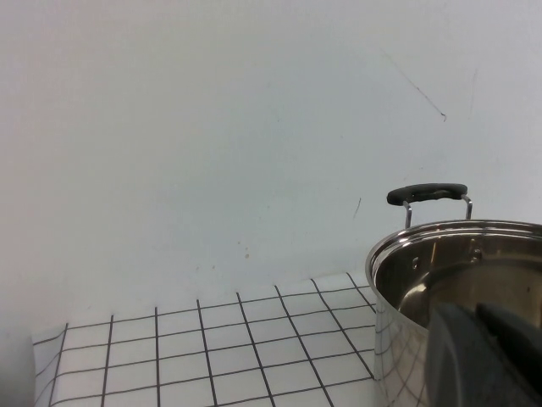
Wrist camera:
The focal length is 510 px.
> distance camera the deep shiny stainless-steel pot at (461,281)
1) 23.2 centimetres
2) 104.5 centimetres
3) 222.0 centimetres
4) 49.2 centimetres
4
> I'm checking: pixel (463,170) further than 150 centimetres from the camera?
1) Yes
2) No
2
> How far back from the lens is pixel (220,61)?
1) 23.9 centimetres
2) 35.6 centimetres
3) 16.1 centimetres
4) 52.9 centimetres
4
> What depth does the camera see pixel (59,286) at?
1) 55.4 centimetres
2) 35.6 centimetres
3) 133.7 centimetres
4) 86.0 centimetres
1
> How far into the scene is pixel (434,29), counting from the camera?
1) 59.0 centimetres
2) 31.5 centimetres
3) 110.8 centimetres
1
> Quick one: depth of pixel (54,62)?
1) 95.5 centimetres
2) 48.4 centimetres
3) 188.3 centimetres
4) 371.3 centimetres
2
